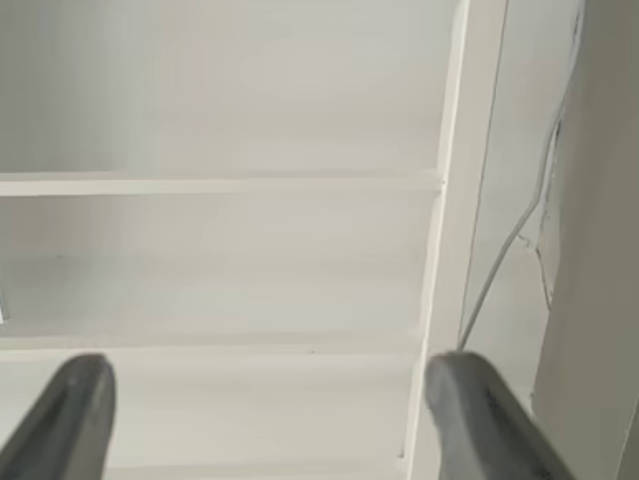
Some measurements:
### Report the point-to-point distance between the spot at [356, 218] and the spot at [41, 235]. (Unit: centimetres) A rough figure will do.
A string stretched from the spot at [356, 218] to the spot at [41, 235] would measure 40 centimeters.

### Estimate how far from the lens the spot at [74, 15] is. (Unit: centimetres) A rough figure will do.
The distance between the camera and the spot at [74, 15] comes out to 89 centimeters.

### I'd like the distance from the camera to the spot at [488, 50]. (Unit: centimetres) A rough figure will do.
The camera sees the spot at [488, 50] at a depth of 79 centimeters.

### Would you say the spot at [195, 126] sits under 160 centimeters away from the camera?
Yes.

